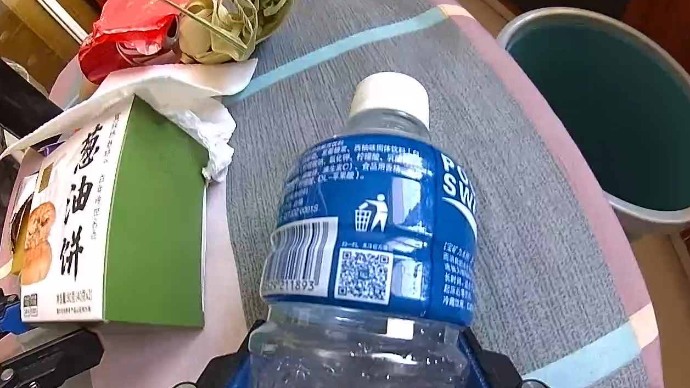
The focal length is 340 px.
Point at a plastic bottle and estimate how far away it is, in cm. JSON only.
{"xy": [359, 366], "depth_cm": 7.9}
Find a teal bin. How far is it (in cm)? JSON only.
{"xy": [631, 108], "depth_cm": 27.3}
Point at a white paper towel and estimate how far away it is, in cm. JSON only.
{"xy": [164, 84], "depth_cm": 12.4}
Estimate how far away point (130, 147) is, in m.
0.114
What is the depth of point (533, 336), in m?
0.114
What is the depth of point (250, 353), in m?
0.096
